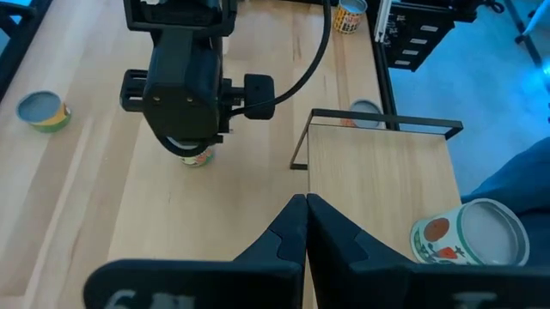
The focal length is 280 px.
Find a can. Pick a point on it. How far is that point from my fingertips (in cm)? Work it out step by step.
Where the fingertips would meet: pixel (303, 206), depth ≈ 11.0 cm
Can: pixel (43, 111), depth ≈ 46.1 cm
Forward = object depth - fingertip depth = 46.1 - 11.0 = 35.1 cm
Right of the fingertips ≈ -40.2 cm
Down from the fingertips ≈ -9.7 cm
Distance = √(forward² + right² + down²) = √(35.1² + (-40.2)² + (-9.7)²) = 54.2 cm
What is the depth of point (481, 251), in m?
0.24
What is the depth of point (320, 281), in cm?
8.2
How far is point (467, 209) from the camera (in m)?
0.26
